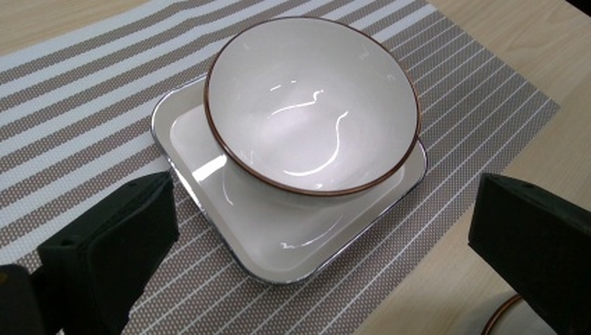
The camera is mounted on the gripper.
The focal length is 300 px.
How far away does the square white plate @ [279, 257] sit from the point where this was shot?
About 18.6 centimetres

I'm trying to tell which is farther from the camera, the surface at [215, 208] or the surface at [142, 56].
The surface at [142, 56]

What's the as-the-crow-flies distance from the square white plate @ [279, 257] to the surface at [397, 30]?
About 24.5 centimetres

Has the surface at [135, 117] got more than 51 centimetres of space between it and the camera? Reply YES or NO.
NO

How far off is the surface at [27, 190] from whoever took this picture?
About 18.5 centimetres

